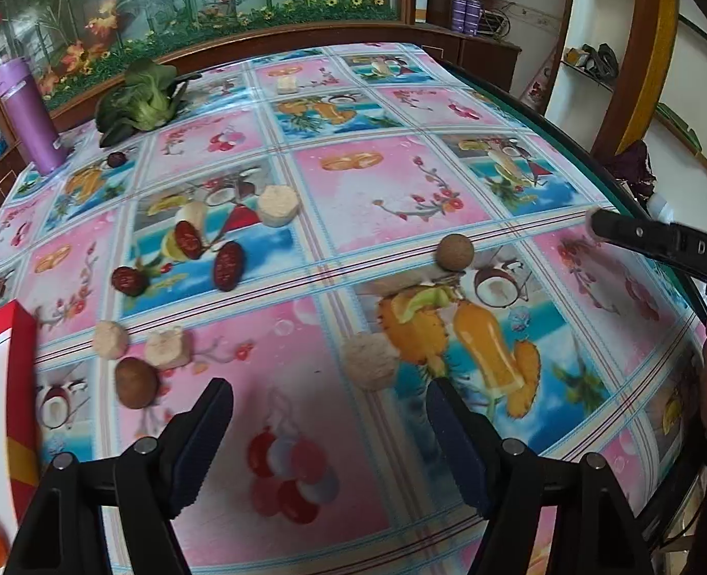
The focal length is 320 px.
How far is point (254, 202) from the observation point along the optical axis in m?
0.220

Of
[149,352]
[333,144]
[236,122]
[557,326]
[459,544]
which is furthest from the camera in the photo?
[236,122]

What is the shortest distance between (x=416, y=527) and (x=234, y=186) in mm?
256

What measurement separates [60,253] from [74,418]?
168mm

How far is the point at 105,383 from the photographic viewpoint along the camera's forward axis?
133mm

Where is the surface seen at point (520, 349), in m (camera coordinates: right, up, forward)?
(0.095, -0.034, 0.158)

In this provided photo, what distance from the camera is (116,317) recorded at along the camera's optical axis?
0.523 ft

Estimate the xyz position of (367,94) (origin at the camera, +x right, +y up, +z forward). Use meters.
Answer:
(0.022, 0.252, 0.357)

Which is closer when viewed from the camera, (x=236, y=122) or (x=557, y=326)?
(x=557, y=326)

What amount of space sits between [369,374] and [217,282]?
0.331 feet

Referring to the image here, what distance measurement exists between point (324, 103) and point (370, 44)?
29.2 cm

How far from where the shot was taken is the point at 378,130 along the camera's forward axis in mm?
290

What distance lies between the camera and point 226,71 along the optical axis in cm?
41.0

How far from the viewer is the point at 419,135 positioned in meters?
0.286

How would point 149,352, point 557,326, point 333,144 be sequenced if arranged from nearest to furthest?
point 149,352
point 557,326
point 333,144

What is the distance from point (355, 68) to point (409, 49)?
0.518ft

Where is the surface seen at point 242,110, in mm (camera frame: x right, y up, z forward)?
(-131, 220, 325)

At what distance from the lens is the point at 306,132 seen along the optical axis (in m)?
0.283

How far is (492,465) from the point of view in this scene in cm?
6.5

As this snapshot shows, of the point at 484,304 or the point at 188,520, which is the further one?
the point at 484,304

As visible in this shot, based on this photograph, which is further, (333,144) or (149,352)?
(333,144)

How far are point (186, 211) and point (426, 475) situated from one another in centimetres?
23.8

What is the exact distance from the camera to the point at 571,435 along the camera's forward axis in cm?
12.6
